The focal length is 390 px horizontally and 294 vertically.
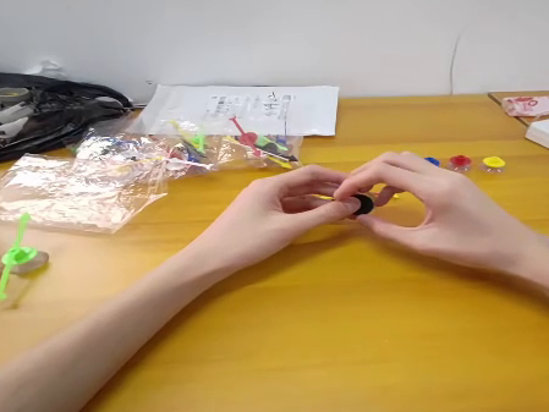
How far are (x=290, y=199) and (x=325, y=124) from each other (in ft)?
0.752

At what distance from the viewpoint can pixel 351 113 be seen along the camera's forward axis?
1.880ft

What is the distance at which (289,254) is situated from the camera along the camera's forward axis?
0.321 metres

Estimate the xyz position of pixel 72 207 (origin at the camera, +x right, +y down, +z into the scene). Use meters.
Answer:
(-0.189, 0.001, 0.403)

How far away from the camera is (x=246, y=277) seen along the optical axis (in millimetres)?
307

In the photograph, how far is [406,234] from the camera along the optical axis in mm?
270

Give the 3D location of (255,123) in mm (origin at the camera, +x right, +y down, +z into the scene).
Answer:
(-24, -147, 522)

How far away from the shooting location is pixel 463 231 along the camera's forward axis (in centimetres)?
24.2

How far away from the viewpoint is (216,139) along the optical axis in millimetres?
469

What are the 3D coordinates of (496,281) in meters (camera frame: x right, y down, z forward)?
(0.165, 0.076, 0.269)

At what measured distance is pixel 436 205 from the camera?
24.3 cm

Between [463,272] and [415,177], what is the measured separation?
0.365 feet

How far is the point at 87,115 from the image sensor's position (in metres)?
0.517

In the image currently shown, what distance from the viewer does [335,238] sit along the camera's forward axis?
0.327 metres
